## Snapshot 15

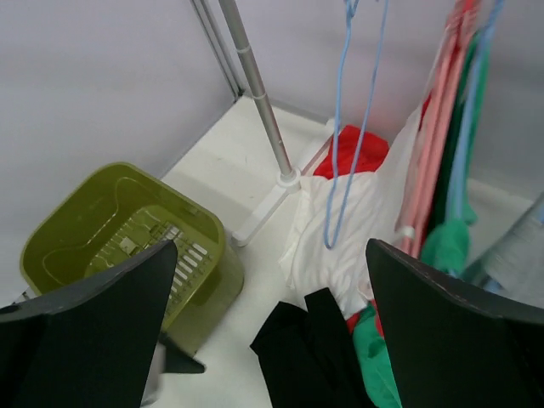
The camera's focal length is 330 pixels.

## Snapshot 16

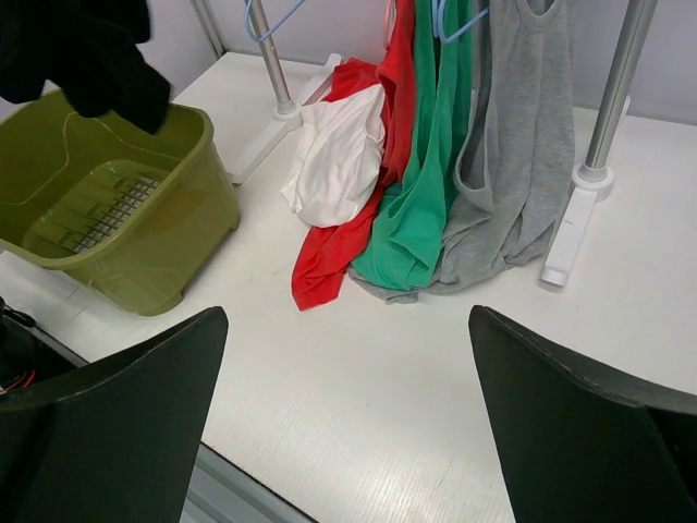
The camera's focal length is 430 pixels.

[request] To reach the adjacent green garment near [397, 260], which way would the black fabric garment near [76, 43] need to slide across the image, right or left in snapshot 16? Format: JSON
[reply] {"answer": "right"}
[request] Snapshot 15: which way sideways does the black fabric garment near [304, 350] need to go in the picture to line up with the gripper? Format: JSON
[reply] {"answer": "left"}
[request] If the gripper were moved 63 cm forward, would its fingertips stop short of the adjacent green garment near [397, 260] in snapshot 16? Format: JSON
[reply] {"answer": false}
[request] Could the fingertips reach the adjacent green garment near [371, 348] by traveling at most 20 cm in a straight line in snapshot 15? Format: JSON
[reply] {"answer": false}
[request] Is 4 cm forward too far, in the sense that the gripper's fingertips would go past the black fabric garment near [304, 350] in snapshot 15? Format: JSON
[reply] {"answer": false}
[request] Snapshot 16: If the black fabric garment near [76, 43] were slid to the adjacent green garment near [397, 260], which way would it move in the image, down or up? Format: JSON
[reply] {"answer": "down"}
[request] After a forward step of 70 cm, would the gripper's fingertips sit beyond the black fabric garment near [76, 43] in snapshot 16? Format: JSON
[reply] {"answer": true}
